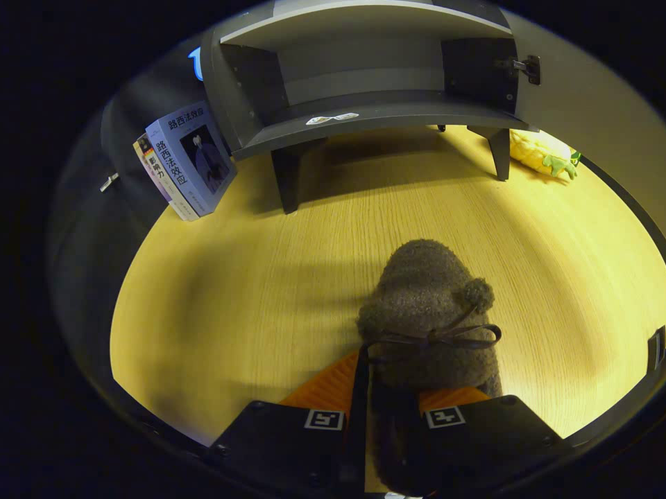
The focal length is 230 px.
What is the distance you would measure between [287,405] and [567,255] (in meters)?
0.32

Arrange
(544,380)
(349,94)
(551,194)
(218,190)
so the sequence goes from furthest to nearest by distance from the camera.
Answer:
1. (218,190)
2. (349,94)
3. (551,194)
4. (544,380)

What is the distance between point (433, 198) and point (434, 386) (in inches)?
10.29

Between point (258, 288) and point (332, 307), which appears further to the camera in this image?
point (258, 288)

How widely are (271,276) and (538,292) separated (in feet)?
0.95

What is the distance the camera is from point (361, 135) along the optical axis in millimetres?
452

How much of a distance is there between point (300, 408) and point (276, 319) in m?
0.15

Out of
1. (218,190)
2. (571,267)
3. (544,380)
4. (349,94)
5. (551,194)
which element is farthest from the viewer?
(218,190)

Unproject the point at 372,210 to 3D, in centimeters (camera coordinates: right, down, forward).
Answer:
(4.8, -5.7, 28.1)

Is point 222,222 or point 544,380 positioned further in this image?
point 222,222

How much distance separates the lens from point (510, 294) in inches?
6.46

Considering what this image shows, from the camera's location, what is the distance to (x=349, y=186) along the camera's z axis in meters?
0.32

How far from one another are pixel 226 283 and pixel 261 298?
6.3 cm

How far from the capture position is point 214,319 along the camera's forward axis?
23.0 centimetres

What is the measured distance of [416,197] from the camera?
0.28m

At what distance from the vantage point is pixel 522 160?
26.7cm

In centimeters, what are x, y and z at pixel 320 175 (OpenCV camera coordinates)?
(-2.6, -14.0, 36.2)

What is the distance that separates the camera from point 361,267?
0.755 feet

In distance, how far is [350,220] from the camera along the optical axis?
0.28 metres

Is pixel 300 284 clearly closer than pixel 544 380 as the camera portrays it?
No

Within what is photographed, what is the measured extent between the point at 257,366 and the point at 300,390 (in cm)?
12.2

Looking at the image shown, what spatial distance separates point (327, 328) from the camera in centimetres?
19.6

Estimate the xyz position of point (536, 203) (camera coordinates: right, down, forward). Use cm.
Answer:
(29.1, -8.5, 22.7)
